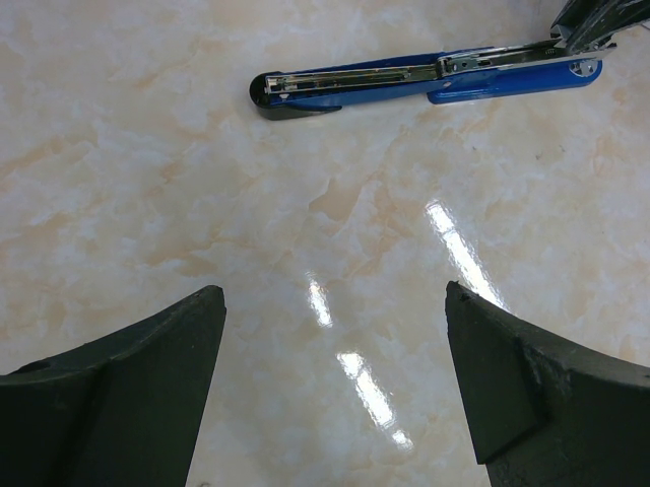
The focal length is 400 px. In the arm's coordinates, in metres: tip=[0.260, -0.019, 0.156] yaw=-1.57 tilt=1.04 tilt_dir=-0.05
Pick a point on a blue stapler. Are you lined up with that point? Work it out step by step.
Blue stapler: pixel (563, 61)
Where the gripper would land if lowered straight down: (320, 302)
Error right in the picture ~ 0.191 m
Error up in the picture ~ 0.188 m
Picture right, in the arm's axes = (cos(yaw), sin(yaw)) = (cos(-1.57), sin(-1.57)) = (0.001, -1.000)
Picture up, in the arm's axes = (-sin(yaw), cos(yaw)) = (1.000, 0.001)
Move = error right * picture right + error up * picture up = 0.191 * (0.001, -1.000) + 0.188 * (1.000, 0.001) = (0.188, -0.191) m
Target = tip + move = (0.260, -0.019) + (0.188, -0.191) = (0.448, -0.210) m
Distance to move = sqrt(0.188**2 + (-0.191)**2) = 0.268 m
Lined up (within 0.02 m)? 0.268 >= 0.02, so no
